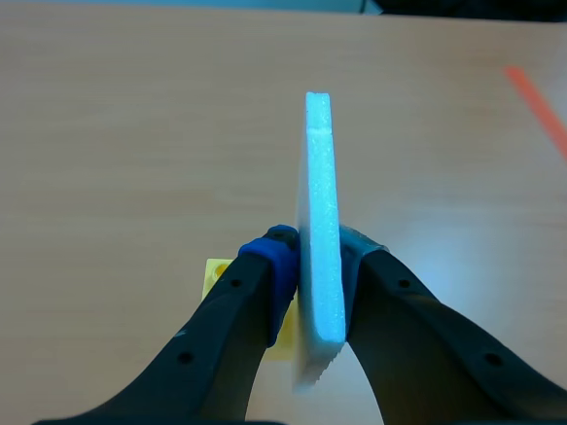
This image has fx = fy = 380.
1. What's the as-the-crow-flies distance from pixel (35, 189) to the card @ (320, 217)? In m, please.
0.229 m
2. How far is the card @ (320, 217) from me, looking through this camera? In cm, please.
9.1 cm
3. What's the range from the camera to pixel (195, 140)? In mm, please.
277 mm
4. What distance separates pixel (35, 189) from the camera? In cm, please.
24.4 cm
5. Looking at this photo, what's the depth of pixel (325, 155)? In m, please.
0.101 m
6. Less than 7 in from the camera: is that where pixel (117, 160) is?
no
